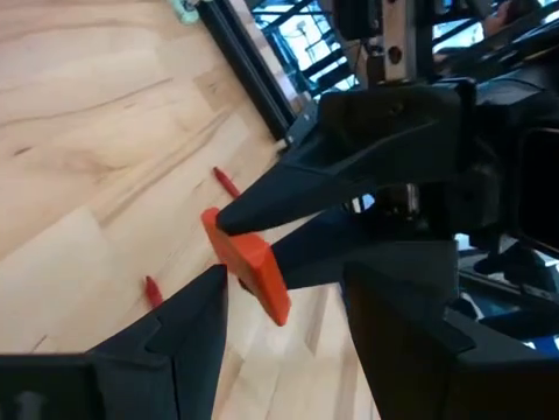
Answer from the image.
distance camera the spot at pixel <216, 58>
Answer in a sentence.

The spot at pixel <216, 58> has a depth from the camera of 464mm.

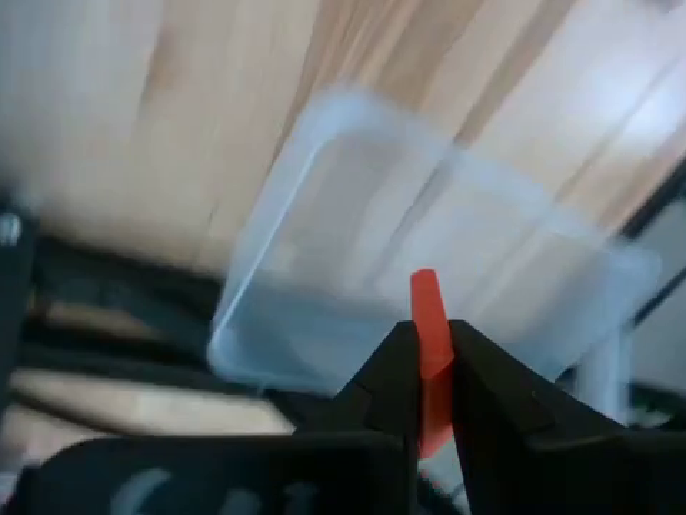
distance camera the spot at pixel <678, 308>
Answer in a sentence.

The spot at pixel <678, 308> has a depth from the camera of 348mm.

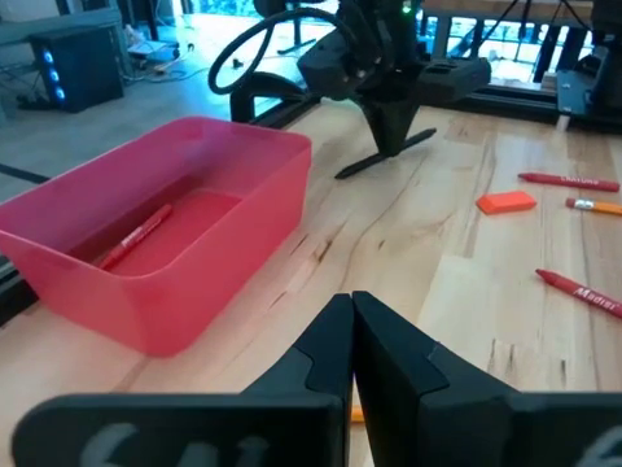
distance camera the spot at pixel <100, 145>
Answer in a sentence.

The spot at pixel <100, 145> has a depth from the camera of 2455mm.

